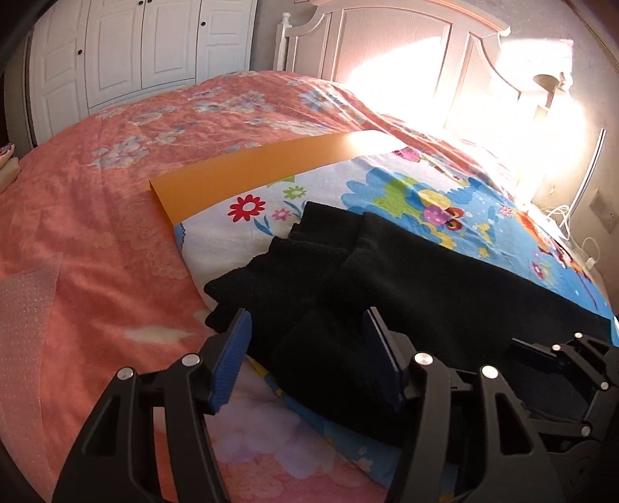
Input: Camera-to-colourful cartoon sheet at pixel (391,194) range?
Output: 32.4 centimetres
Input: Need depth of pixel (160,275) from the camera.
Output: 19.2 centimetres
Input: Say how much deeper the white headboard at pixel (406,66) sits than the pink floral bedspread at pixel (116,194).
Output: 42.2 centimetres
Input: Please report the distance between the lens and the orange strip at pixel (271,170).
Output: 30.8 centimetres
Input: What's the z-distance of pixel (113,233) from the camera?
Output: 21.6 centimetres
